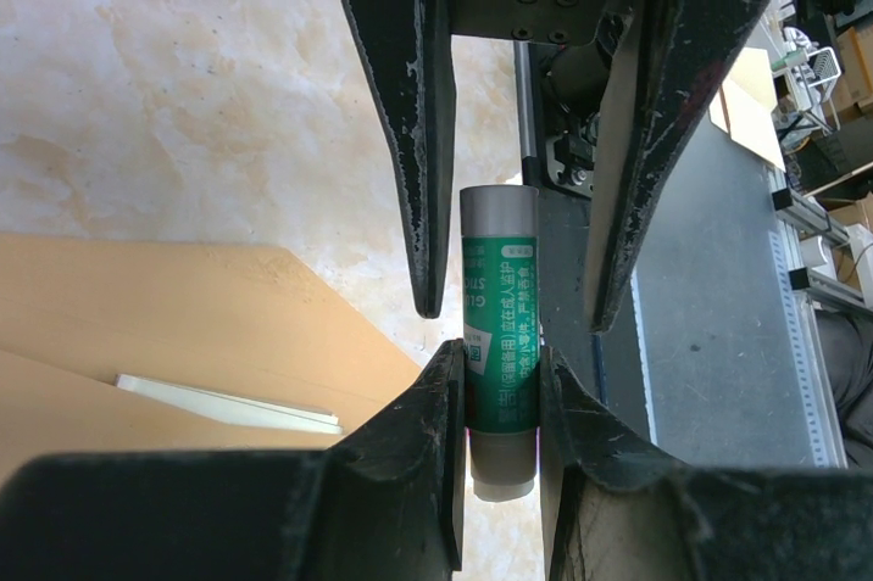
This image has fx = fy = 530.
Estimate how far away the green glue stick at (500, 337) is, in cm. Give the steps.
Actual size ~ 7.7 cm
Endpoints: (499, 185), (502, 501)
Size in pixels = sqrt((502 - 499)**2 + (501 - 185)**2) = 316 px
Distance from the camera = focal length * actual size / size in pixels = 530 * 7.7 / 316 = 12.9 cm
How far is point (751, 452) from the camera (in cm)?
54.4
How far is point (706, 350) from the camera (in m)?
0.530
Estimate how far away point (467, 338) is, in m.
0.131
